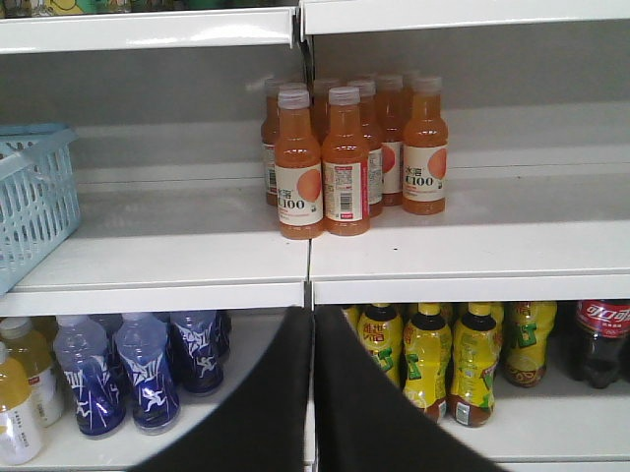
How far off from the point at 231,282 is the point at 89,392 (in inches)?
12.74

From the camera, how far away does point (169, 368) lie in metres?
0.76

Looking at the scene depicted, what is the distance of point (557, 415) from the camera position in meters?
0.76

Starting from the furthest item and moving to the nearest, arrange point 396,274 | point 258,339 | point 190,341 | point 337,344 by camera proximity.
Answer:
point 258,339 > point 190,341 > point 396,274 > point 337,344

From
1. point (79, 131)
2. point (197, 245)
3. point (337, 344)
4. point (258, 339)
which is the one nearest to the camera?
point (337, 344)

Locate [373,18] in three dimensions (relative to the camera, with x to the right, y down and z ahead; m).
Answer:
(0.053, -0.194, 0.463)

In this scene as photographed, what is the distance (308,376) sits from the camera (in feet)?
0.30

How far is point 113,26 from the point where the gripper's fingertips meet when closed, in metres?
0.45

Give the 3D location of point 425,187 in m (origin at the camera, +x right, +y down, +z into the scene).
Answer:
(0.162, -0.055, 0.730)

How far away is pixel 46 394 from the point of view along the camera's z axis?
0.75 meters

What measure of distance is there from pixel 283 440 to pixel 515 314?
78.6 centimetres

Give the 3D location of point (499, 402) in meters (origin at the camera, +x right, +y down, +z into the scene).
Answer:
(0.290, 0.283, 0.790)

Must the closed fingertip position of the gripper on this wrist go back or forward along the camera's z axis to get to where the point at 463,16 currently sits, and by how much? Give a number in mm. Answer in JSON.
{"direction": "forward", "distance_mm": 340}

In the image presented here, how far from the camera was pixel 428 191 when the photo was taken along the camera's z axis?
0.73 metres

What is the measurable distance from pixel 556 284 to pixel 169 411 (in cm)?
58.2

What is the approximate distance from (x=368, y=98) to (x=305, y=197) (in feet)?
0.54

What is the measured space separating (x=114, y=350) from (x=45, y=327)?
0.422 ft

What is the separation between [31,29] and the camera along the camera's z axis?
46.6 centimetres

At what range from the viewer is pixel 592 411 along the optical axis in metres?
0.77

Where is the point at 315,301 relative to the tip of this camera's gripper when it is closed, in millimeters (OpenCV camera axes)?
(-1, 63, 472)

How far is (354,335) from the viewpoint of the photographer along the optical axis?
102 mm

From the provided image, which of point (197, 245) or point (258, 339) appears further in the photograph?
point (258, 339)

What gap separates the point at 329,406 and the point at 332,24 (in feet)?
1.45

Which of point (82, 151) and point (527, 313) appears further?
point (82, 151)

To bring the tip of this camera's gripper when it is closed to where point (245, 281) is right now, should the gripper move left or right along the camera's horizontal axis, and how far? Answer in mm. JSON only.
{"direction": "left", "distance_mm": 85}

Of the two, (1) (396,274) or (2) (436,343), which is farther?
(2) (436,343)

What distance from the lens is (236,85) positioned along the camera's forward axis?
843mm
